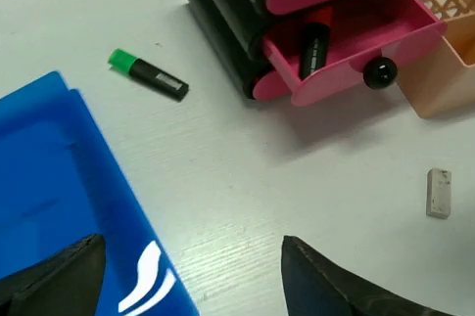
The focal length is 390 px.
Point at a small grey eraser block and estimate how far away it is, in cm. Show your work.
Location: (440, 179)
Edge pixels: (427, 193), (451, 194)
Size in the image = √((451 − 427)² + (194 − 193)²) = 24 px
Physical size ≈ 2.5 cm
Depth = focal length × physical size / size in the image = 390 × 2.5 / 24 = 40.6 cm
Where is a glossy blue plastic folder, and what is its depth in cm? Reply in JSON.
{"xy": [20, 179], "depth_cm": 40.2}
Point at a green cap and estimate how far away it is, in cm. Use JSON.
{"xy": [121, 60], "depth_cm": 47.2}
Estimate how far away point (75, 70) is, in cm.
48.2
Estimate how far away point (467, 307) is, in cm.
37.1
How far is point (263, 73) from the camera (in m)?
0.416
